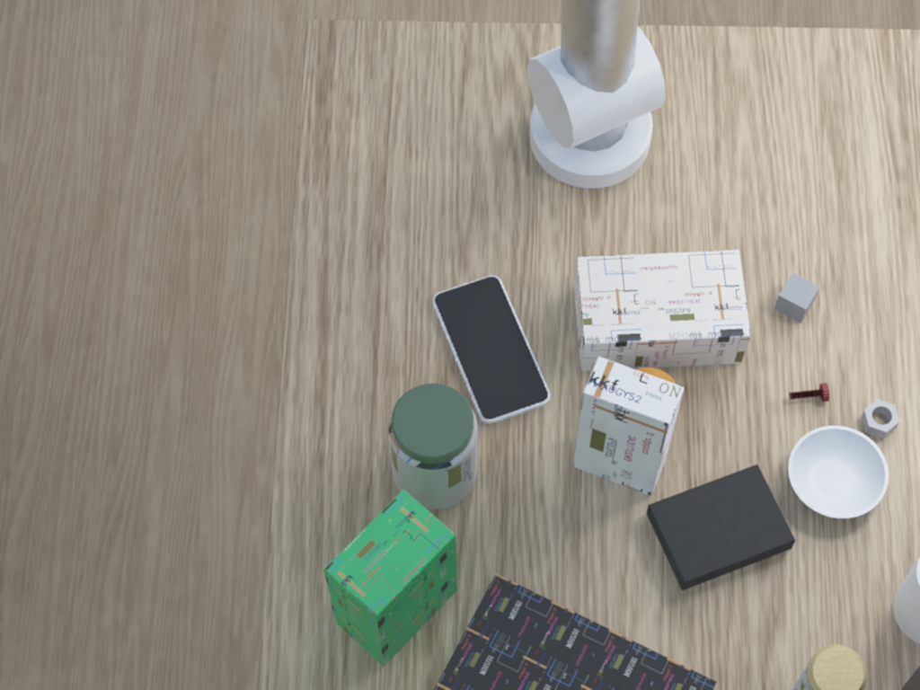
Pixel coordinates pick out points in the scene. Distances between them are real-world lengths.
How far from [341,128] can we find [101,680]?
89.7 cm

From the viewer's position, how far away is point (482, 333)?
6.267ft

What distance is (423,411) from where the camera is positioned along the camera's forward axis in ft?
5.70

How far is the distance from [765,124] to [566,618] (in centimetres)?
62.1

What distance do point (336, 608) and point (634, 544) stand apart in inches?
12.12

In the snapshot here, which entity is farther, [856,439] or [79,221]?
[79,221]

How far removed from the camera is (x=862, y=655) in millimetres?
1766

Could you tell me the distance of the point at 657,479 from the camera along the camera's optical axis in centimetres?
182.1

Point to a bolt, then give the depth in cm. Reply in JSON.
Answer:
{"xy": [816, 393], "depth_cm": 187.3}

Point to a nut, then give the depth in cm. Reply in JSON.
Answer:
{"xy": [884, 411], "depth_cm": 186.9}

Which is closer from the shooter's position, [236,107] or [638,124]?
[638,124]

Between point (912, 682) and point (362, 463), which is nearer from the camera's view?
point (912, 682)

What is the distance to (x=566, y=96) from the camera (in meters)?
1.87

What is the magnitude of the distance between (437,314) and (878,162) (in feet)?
1.70

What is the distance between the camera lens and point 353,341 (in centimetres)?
191.6

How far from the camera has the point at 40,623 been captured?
2510mm

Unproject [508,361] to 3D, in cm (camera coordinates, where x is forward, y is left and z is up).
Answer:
(189.6, -5.0, -1.7)

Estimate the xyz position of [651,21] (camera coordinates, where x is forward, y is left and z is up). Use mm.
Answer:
(2945, -309, 521)

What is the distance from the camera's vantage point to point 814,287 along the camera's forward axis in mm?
1905
